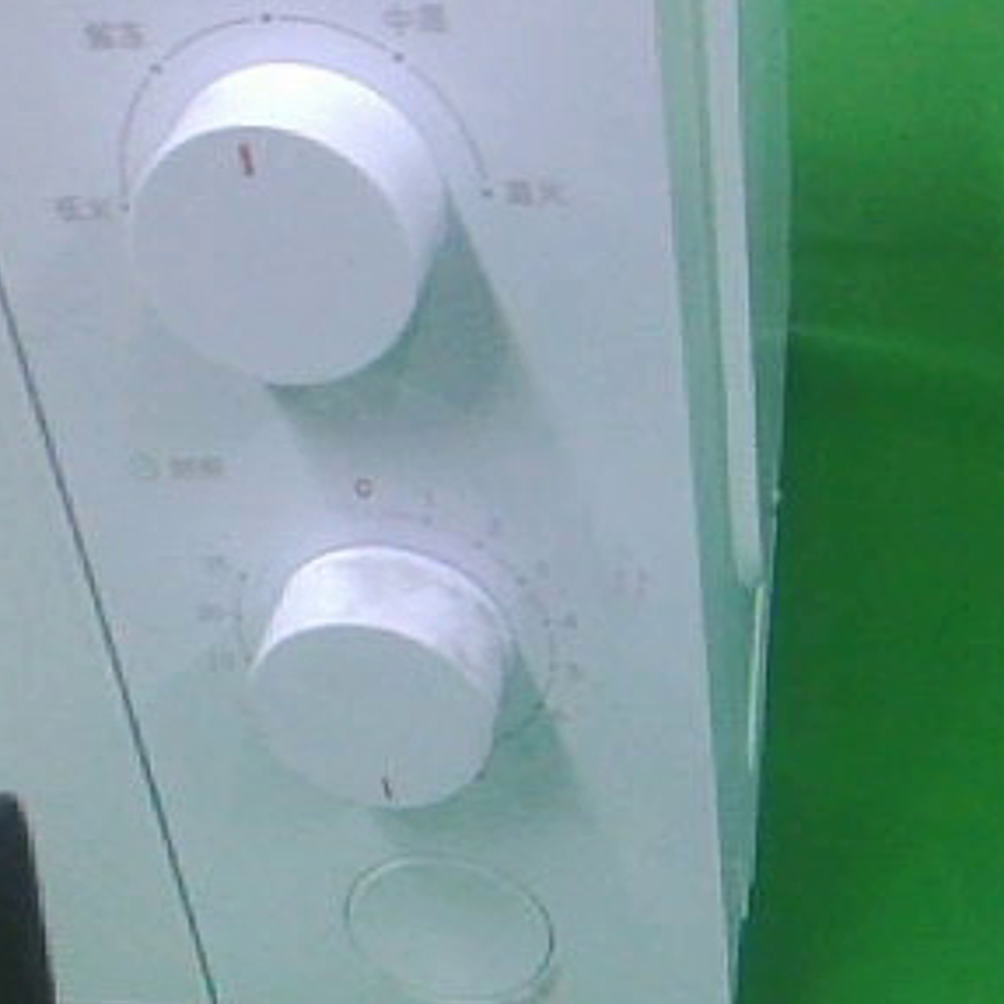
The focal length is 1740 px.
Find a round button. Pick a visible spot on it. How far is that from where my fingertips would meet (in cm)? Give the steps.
Where the fingertips would meet: pixel (526, 894), depth ≈ 12.0 cm
Round button: pixel (446, 935), depth ≈ 28.9 cm
Forward = object depth - fingertip depth = 28.9 - 12.0 = 16.9 cm
Right of the fingertips ≈ -1.3 cm
Down from the fingertips ≈ 5.0 cm
Straight-line distance = √(forward² + right² + down²) = √(16.9² + (-1.3)² + 5.0²) = 17.7 cm
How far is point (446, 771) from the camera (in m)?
0.247
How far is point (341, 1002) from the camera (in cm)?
30.1
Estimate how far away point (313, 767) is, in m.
0.252
